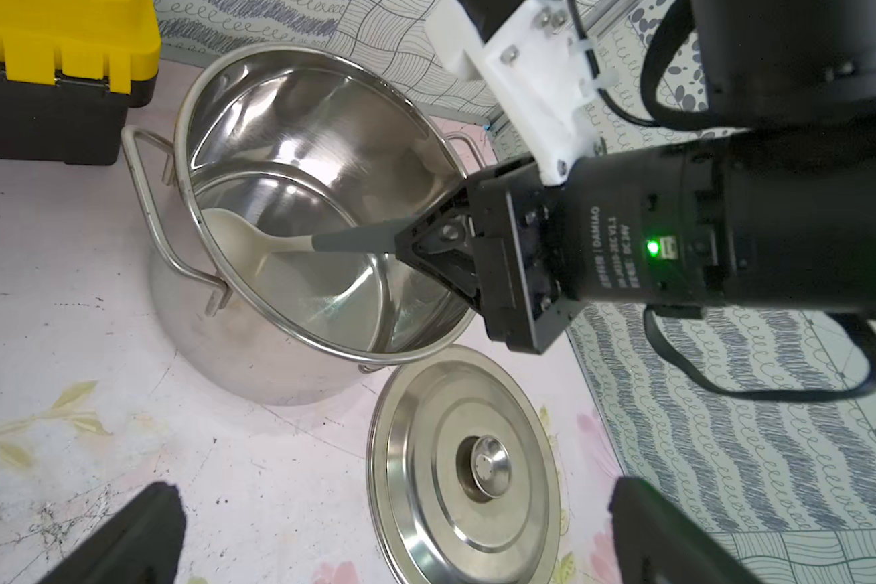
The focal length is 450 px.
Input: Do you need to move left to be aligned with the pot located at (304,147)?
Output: Yes.
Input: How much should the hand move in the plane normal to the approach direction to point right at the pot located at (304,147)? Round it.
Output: 0.10 metres left, 0.04 metres down.
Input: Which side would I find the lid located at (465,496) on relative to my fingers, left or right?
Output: Right.
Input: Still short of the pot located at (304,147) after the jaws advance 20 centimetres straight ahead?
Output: Yes.
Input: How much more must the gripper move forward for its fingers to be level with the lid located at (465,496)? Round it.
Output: Around 0.24 metres.
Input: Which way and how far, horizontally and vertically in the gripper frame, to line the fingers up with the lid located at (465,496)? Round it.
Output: 0.07 metres right, 0.33 metres down.
